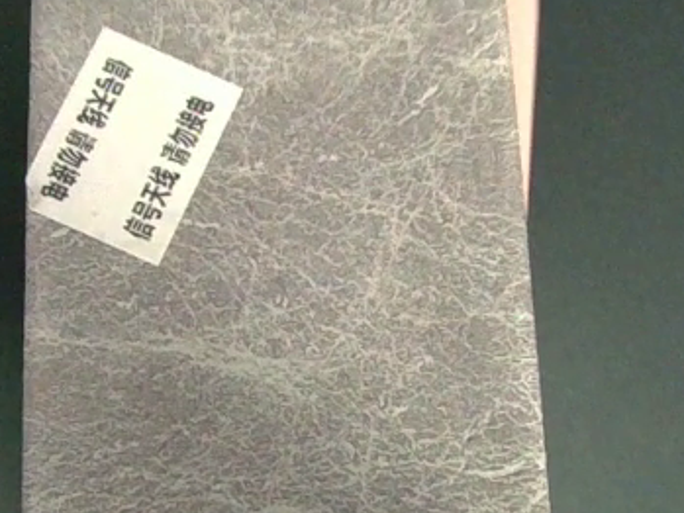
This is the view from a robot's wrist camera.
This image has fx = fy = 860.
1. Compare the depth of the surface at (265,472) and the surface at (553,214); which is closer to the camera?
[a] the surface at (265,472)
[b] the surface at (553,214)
[a]
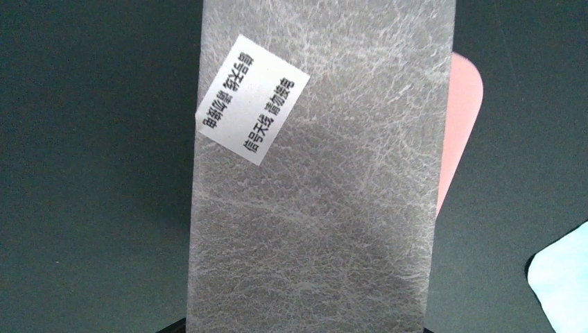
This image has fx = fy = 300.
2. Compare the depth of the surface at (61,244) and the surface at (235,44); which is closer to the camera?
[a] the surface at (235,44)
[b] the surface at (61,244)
[a]
